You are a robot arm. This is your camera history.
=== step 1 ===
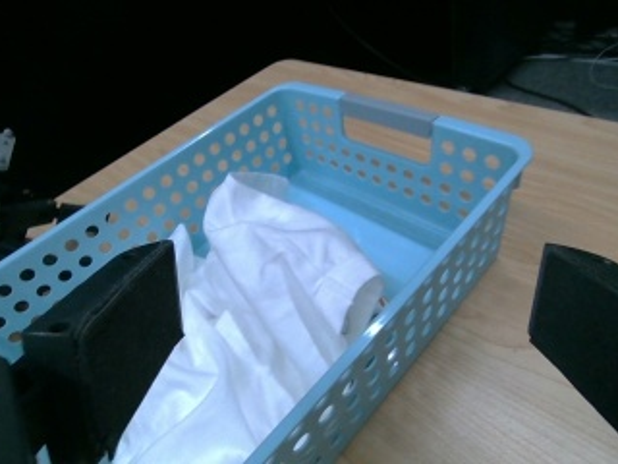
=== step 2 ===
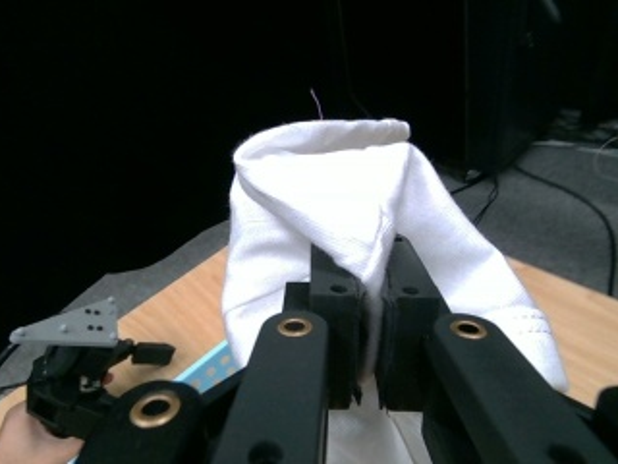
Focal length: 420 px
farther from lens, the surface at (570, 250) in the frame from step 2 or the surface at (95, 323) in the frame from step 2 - The surface at (570, 250) in the frame from step 2.
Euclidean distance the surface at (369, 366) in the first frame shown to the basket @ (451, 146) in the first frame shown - 14.7 centimetres.
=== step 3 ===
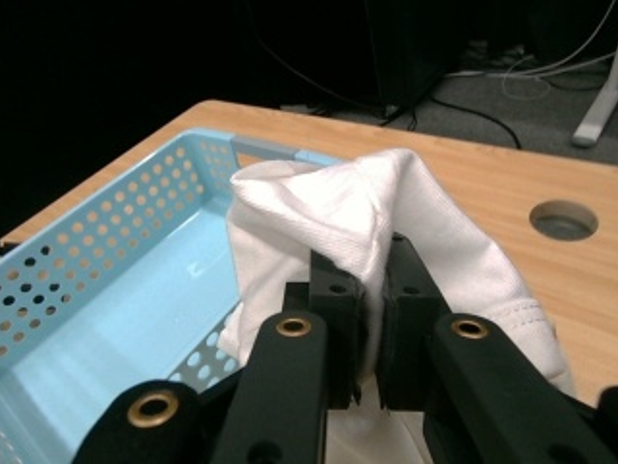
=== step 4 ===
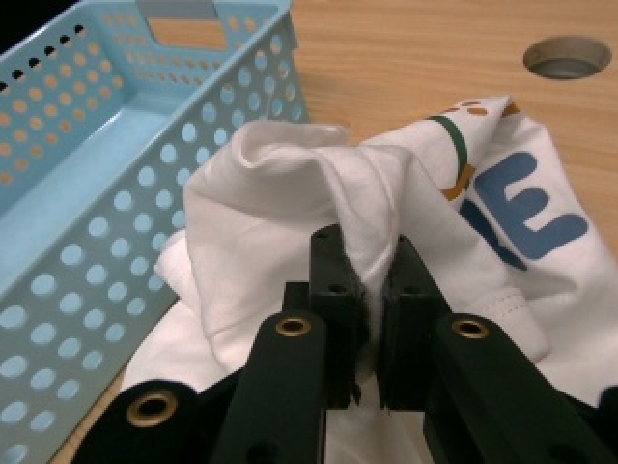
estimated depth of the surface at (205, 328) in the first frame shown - 23.8 centimetres.
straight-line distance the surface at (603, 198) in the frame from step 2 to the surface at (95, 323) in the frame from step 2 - 163.8 centimetres.
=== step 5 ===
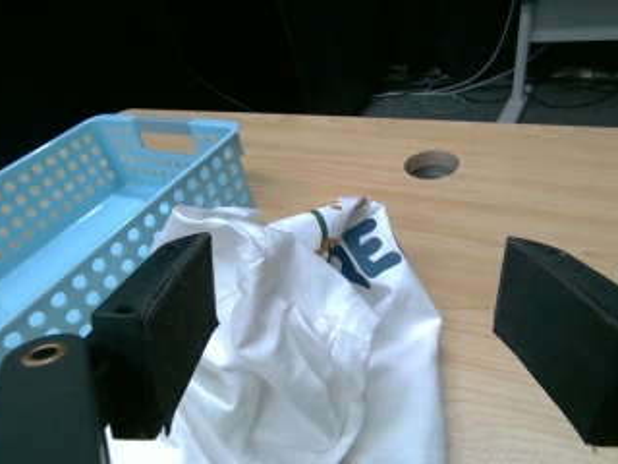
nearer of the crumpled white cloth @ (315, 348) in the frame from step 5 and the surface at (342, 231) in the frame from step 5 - The crumpled white cloth @ (315, 348) in the frame from step 5.
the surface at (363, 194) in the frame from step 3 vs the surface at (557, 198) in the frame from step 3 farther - The surface at (557, 198) in the frame from step 3.
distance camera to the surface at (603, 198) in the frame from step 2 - 143.5 centimetres.
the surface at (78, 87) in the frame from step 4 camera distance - 34.0 centimetres.
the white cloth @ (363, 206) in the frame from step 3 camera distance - 9.3 centimetres.
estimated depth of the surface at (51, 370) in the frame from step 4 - 17.9 centimetres.
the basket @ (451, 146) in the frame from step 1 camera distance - 25.8 centimetres.
